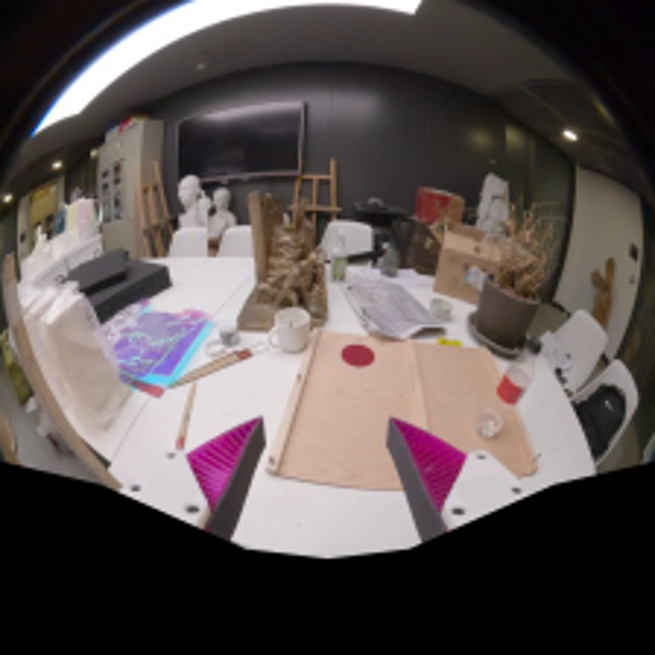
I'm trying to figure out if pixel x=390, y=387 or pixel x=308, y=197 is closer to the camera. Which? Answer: pixel x=390, y=387
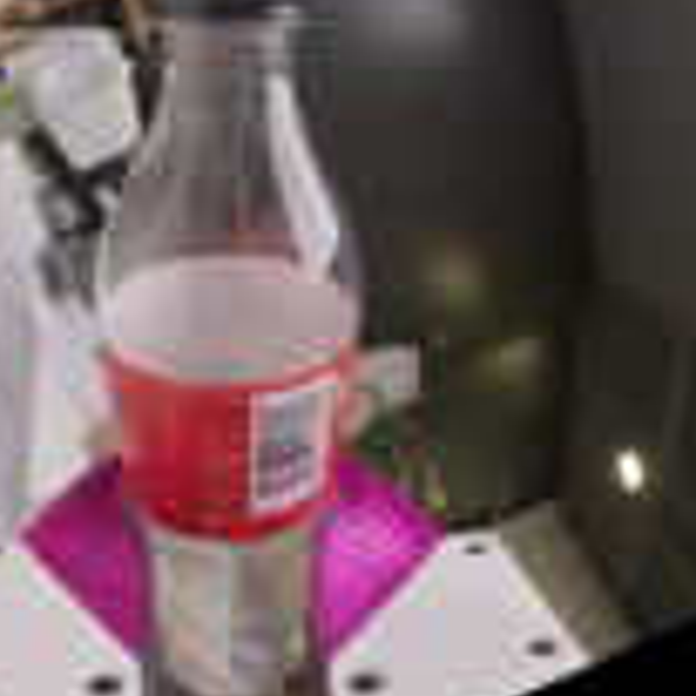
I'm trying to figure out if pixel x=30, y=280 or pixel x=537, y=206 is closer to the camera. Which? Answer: pixel x=30, y=280
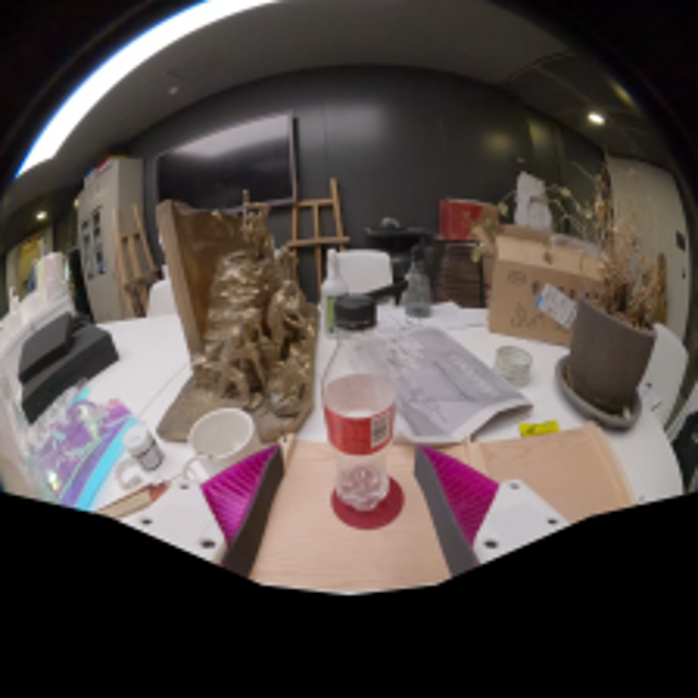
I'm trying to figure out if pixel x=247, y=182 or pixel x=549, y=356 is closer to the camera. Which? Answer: pixel x=549, y=356
